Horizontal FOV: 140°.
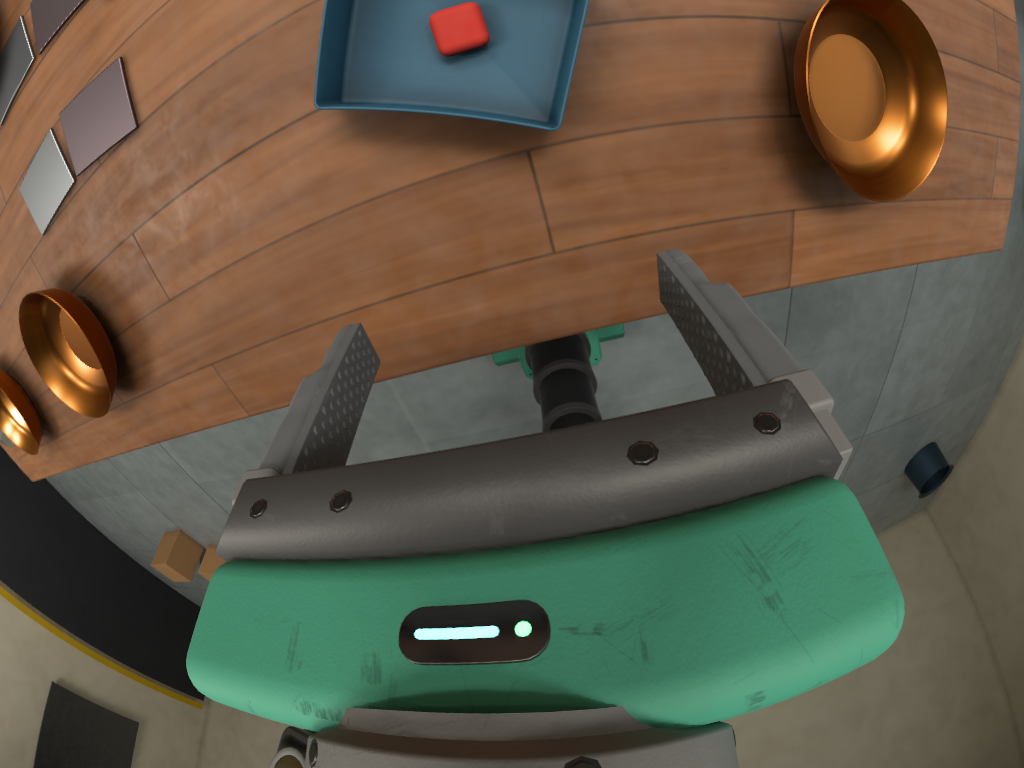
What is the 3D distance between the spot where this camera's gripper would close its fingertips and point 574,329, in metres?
0.39

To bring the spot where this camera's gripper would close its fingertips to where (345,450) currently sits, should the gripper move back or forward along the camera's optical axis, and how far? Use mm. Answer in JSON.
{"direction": "back", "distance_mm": 27}

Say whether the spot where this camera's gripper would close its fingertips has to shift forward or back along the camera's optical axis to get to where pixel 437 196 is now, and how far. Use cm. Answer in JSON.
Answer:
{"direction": "forward", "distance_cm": 26.2}

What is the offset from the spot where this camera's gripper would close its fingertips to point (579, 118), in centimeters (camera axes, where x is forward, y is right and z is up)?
(21.2, 6.9, 24.1)

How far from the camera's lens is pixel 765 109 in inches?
13.33

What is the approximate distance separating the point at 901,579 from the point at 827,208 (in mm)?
4834

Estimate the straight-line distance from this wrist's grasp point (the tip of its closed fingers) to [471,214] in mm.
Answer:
321

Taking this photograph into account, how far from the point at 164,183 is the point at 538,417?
160.0cm

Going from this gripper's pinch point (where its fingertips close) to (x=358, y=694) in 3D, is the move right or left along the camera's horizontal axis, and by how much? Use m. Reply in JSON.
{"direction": "left", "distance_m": 0.018}

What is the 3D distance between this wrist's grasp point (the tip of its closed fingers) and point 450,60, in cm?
33.5

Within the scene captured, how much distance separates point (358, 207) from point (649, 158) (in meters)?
0.32

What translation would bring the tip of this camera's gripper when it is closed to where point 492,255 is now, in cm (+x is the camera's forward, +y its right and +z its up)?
(30.9, -2.1, 11.8)

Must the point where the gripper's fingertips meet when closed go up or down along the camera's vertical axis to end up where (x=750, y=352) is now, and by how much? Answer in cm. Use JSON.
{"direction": "down", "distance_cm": 2.0}

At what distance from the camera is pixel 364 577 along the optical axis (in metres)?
0.05

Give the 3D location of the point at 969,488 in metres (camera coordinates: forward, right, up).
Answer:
(2.297, 4.603, -1.051)

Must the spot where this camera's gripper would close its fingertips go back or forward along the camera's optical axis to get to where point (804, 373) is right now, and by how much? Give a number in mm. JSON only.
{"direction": "back", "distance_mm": 75}

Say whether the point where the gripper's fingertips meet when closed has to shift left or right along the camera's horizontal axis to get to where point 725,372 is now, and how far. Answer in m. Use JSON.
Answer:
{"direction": "right", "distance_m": 0.054}

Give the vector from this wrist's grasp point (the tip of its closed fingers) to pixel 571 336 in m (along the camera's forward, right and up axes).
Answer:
(0.816, 0.140, 0.083)

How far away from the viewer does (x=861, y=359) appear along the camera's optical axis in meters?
1.65

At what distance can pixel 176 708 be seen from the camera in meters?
2.86
